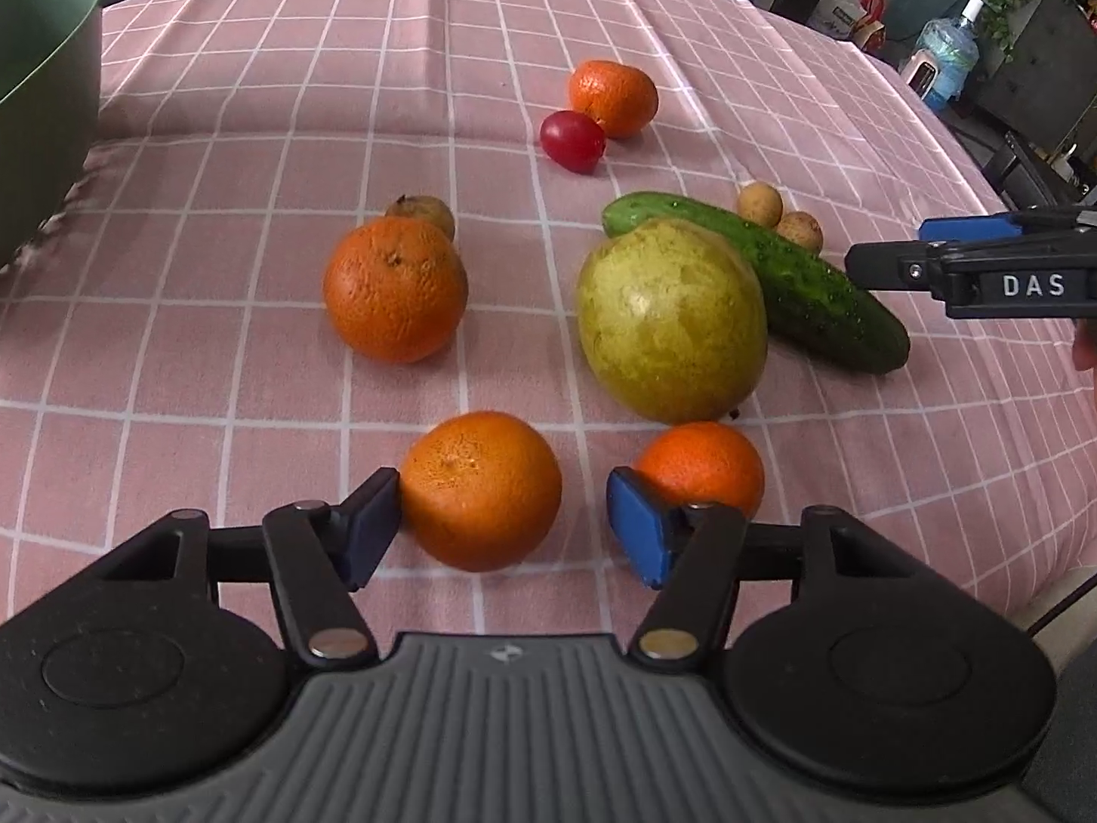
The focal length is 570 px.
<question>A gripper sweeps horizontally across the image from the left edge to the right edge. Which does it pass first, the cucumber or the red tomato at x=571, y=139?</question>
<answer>the red tomato</answer>
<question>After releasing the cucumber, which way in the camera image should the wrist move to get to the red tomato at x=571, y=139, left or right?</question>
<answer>left</answer>
